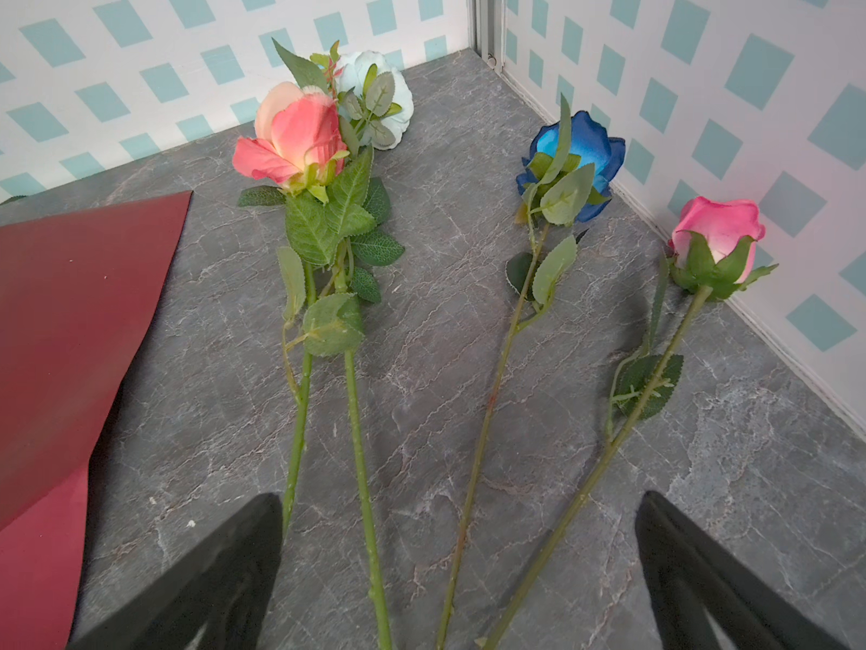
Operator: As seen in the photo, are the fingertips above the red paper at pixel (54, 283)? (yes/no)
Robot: No
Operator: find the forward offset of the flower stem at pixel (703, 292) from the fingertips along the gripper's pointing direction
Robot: 147 millimeters
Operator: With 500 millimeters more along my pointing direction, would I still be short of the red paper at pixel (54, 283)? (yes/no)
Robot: No
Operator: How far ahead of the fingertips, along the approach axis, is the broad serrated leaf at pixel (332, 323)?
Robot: 133 millimeters
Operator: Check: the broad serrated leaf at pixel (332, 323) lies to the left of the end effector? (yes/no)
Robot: Yes
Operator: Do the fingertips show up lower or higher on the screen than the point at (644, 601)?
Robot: Higher
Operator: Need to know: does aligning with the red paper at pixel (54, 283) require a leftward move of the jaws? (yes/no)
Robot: Yes
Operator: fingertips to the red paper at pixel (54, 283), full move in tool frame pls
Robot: 323 millimeters to the left, 26 millimeters down, 213 millimeters forward
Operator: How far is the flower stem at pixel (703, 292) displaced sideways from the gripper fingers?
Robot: 157 millimeters to the right
